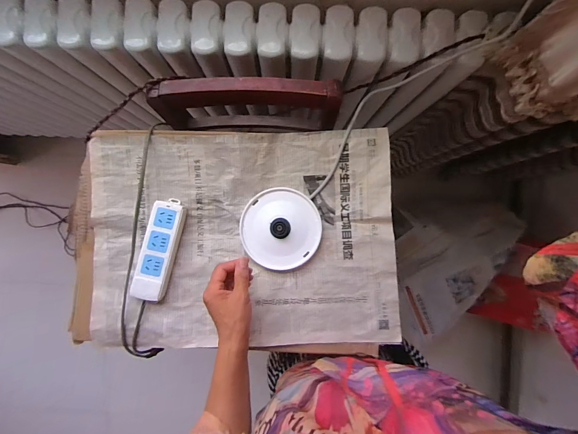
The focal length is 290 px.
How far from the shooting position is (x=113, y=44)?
1.691 ft

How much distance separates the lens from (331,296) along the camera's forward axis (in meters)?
0.52

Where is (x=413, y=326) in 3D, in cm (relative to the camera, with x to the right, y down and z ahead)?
(45.3, 39.8, 104.8)

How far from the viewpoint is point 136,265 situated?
0.51 m

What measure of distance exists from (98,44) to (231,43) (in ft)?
0.77

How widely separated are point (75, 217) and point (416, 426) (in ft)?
2.01

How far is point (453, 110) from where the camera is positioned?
68.2 cm

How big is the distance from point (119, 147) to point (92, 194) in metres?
0.10

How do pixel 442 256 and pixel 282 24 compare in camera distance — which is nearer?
pixel 282 24

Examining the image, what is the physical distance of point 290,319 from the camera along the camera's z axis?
518 millimetres

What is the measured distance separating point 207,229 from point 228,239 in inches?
1.75

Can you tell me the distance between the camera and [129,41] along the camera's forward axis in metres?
0.51

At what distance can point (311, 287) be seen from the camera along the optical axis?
0.53 metres

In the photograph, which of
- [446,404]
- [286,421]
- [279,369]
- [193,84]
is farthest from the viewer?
[279,369]

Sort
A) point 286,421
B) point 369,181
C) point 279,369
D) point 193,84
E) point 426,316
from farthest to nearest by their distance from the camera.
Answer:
point 426,316 > point 279,369 > point 369,181 > point 193,84 > point 286,421

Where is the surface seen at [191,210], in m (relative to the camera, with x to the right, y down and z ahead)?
(-0.185, -0.013, 0.549)

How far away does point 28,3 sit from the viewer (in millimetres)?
513

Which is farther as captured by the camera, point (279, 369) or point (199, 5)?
point (279, 369)

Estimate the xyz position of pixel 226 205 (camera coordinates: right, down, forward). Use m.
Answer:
(-0.118, -0.022, 0.547)

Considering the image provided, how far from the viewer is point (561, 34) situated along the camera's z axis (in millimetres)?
400

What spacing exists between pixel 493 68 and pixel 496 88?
50 millimetres

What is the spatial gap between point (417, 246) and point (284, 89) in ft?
2.96
